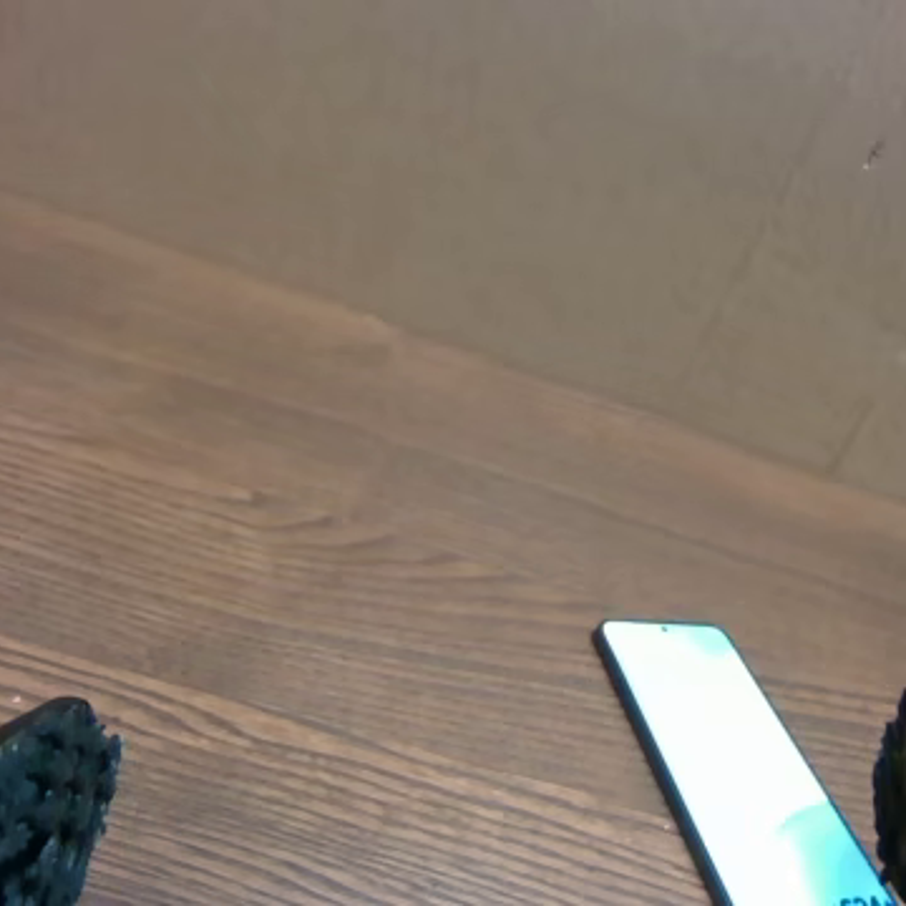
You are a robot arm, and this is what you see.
### Compute the lateral displacement of the phone seen at <781, 854> from the center of the fingertips. [metres] Return JSON. Positive means left.
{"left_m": -0.106}

### What is the remaining forward travel for the fingers to reach the phone seen at <781, 854>, in metres? Return JSON.
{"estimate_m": 0.141}

### From the wrist camera's point of view, how high or low is the phone seen at <781, 854> relative to the gripper's aim, in metres? Return JSON. Positive means up.
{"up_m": -0.201}

